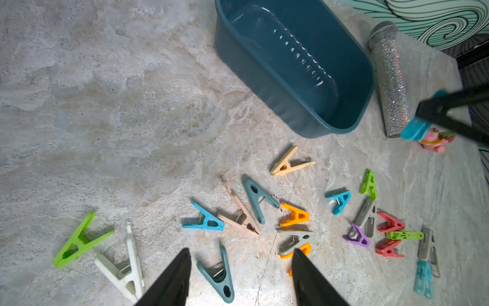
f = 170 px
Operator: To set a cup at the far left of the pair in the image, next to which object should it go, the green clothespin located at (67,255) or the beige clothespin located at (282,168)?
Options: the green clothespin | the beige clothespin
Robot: the green clothespin
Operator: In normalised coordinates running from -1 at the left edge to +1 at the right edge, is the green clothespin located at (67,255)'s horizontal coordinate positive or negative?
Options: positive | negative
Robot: negative
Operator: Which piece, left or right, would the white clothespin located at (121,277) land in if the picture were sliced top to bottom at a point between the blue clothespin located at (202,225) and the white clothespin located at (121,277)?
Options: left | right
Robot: left
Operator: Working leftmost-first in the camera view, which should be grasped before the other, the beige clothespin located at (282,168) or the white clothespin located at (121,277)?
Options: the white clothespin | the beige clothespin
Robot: the white clothespin
